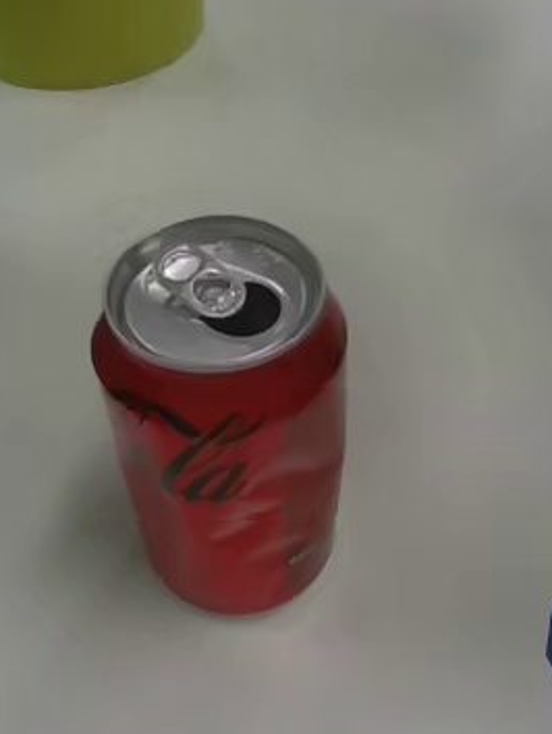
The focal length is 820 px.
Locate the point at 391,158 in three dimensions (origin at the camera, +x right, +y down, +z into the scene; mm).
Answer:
(63, -114, 452)

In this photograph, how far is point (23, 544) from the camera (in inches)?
11.65

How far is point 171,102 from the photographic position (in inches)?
19.58

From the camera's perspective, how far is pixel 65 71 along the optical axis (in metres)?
0.50

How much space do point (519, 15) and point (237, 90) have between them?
20.8 cm

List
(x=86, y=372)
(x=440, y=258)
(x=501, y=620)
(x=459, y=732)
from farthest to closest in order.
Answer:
(x=440, y=258) → (x=86, y=372) → (x=501, y=620) → (x=459, y=732)

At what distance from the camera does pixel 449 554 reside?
0.953 ft

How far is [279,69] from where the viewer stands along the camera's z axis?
0.52m

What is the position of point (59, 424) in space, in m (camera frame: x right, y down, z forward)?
(-0.089, 0.024, 0.333)

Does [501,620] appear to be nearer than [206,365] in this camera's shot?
No

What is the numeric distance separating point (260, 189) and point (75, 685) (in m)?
0.27

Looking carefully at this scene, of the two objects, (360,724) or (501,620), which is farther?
(501,620)

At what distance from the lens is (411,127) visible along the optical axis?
0.47 m

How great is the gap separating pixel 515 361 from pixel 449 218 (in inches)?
3.90

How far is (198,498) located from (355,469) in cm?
11.3

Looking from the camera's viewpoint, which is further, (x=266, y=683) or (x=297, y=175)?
(x=297, y=175)

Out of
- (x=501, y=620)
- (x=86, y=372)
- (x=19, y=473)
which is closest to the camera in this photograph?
(x=501, y=620)

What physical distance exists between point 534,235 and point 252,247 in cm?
23.8

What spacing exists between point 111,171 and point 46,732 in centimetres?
30.2

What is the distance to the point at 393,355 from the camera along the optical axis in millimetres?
355

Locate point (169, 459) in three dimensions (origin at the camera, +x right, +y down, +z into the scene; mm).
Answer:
(-27, 23, 204)

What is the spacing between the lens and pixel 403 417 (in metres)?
0.33

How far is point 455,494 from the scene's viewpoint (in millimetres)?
307
